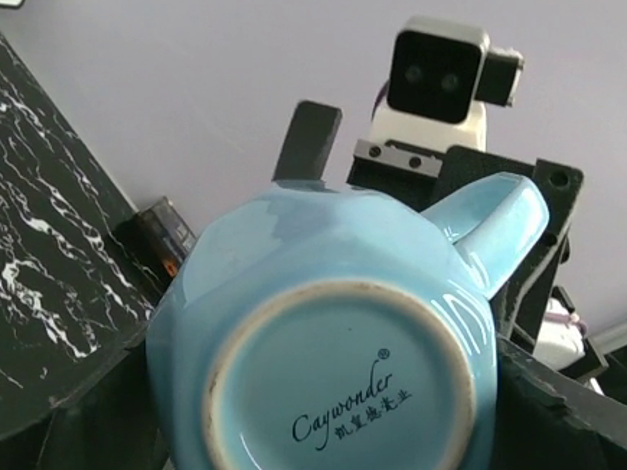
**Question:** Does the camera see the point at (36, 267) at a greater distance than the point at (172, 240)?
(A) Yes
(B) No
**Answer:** (B)

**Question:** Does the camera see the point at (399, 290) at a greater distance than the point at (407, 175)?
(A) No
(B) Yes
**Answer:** (A)

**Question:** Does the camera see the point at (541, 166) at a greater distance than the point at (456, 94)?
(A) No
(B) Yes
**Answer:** (A)

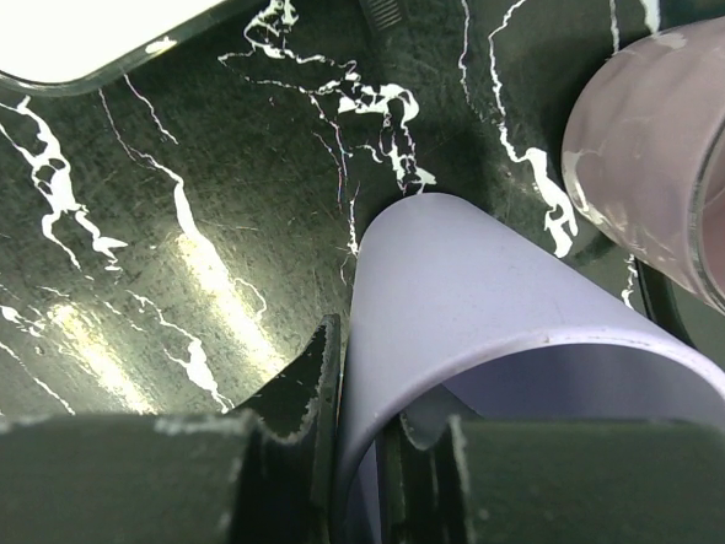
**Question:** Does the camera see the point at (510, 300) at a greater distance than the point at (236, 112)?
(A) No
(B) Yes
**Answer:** (A)

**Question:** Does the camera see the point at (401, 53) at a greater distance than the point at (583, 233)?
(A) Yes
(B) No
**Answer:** (B)

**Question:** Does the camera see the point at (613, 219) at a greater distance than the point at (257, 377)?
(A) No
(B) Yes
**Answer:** (A)

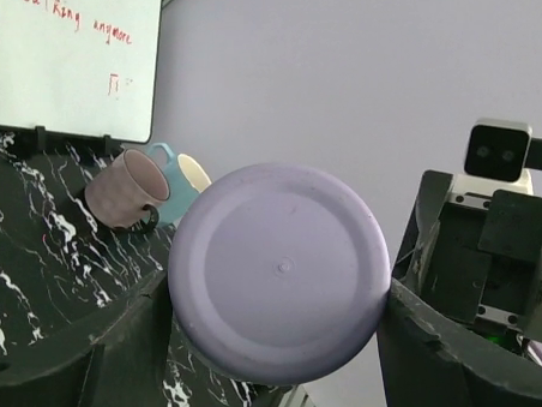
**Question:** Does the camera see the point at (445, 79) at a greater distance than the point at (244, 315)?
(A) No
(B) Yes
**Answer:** (B)

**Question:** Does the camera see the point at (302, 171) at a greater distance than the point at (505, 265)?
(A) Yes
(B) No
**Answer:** (B)

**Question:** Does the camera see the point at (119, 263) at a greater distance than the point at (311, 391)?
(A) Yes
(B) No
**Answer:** (B)

